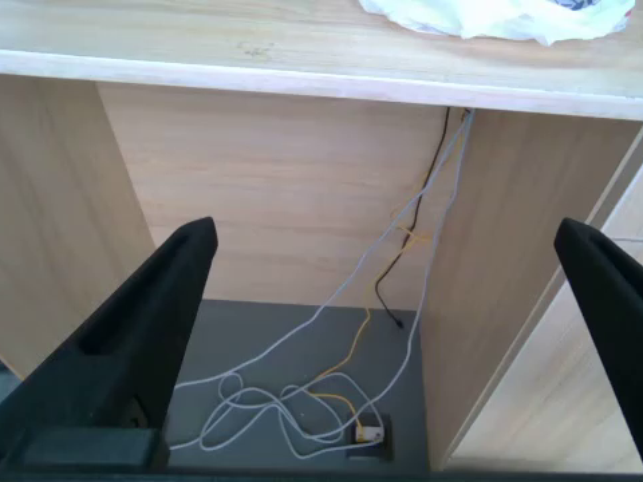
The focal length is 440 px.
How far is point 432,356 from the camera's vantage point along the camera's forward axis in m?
1.112

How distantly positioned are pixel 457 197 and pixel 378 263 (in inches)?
13.16

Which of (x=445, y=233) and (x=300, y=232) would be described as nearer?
(x=445, y=233)

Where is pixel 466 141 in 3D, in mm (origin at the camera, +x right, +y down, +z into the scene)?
(295, -200, 880)

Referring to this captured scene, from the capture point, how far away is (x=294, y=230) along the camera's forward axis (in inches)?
45.82

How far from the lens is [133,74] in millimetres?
336

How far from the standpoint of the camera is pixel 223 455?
43.49 inches

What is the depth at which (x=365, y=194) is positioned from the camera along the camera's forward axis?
1.052m

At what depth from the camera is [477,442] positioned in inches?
32.30

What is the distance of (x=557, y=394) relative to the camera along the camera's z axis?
2.135ft

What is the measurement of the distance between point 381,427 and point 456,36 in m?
0.983

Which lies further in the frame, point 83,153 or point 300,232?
point 300,232

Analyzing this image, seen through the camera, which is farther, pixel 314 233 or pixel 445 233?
pixel 314 233

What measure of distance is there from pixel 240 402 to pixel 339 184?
2.050ft

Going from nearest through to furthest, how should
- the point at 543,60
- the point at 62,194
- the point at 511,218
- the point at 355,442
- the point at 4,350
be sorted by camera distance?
the point at 543,60 → the point at 511,218 → the point at 4,350 → the point at 62,194 → the point at 355,442

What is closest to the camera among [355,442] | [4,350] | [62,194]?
[4,350]

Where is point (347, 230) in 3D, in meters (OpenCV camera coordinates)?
(0.073, -0.025, 1.142)

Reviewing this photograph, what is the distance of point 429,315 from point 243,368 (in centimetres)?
52.7

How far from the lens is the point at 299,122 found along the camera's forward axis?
93.8 centimetres

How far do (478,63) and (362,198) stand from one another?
0.715m

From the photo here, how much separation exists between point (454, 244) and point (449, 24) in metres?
0.642

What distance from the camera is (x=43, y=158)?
808 mm

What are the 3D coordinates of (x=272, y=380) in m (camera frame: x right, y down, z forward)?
(-0.125, 0.378, 1.220)
